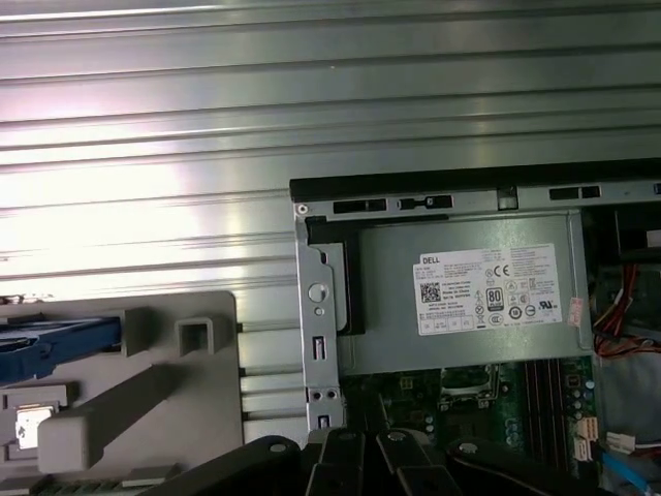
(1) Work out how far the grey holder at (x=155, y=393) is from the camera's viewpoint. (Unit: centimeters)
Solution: 33.3 cm
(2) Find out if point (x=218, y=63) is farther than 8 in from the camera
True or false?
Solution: true
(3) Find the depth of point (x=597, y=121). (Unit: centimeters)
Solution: 38.5 cm
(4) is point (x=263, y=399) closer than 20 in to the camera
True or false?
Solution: true
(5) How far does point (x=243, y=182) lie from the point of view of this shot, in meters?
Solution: 0.374 m
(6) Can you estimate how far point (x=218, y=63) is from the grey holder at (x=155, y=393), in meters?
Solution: 0.297 m
